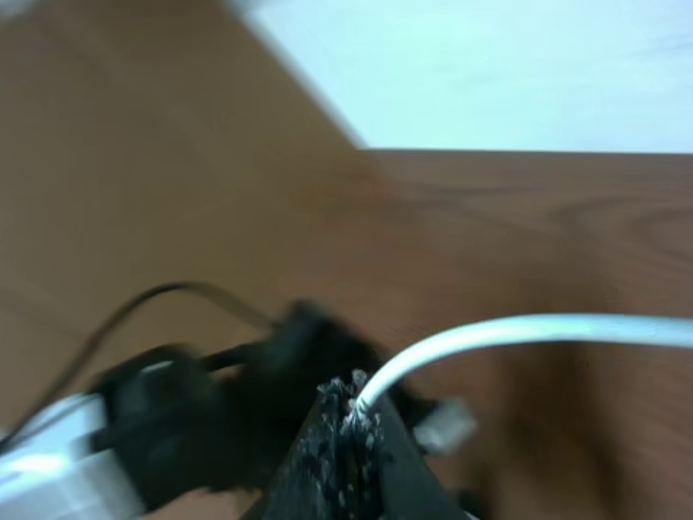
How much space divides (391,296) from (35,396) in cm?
62.5

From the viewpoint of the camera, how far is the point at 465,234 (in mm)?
673

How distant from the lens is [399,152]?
914mm

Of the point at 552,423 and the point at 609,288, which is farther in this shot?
the point at 609,288

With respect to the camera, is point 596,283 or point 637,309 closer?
point 637,309

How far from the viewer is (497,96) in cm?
62.9

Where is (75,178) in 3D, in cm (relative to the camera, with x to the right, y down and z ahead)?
(-43.8, -13.2, 74.9)

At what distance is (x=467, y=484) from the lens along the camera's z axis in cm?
47.0

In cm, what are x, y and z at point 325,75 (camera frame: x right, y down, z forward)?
(-3.8, -34.0, 86.1)

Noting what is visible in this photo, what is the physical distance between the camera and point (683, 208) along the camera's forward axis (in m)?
0.490

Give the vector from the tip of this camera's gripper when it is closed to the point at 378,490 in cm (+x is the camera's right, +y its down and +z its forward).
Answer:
(0.5, -0.6, -3.7)

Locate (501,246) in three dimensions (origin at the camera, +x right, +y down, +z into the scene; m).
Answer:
(0.204, -0.018, 0.618)

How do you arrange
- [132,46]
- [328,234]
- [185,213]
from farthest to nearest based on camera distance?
1. [328,234]
2. [185,213]
3. [132,46]

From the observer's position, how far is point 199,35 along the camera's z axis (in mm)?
799

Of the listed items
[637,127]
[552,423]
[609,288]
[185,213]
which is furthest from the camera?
[185,213]

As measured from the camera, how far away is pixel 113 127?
762 mm

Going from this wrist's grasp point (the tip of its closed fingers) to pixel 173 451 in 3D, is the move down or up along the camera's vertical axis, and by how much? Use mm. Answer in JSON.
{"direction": "down", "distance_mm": 63}

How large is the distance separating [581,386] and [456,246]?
0.268m

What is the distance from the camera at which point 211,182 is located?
864 millimetres

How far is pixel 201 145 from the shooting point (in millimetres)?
841

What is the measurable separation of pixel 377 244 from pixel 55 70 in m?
0.571

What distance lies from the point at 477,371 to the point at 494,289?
0.360ft

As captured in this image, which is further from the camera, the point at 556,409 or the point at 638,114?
the point at 638,114

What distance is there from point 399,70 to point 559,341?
0.457 metres

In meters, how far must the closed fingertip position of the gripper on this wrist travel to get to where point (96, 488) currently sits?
0.187

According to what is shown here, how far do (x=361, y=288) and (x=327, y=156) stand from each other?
1.150 ft

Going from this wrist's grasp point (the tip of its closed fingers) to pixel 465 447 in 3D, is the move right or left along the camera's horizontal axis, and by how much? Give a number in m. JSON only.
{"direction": "right", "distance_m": 0.126}
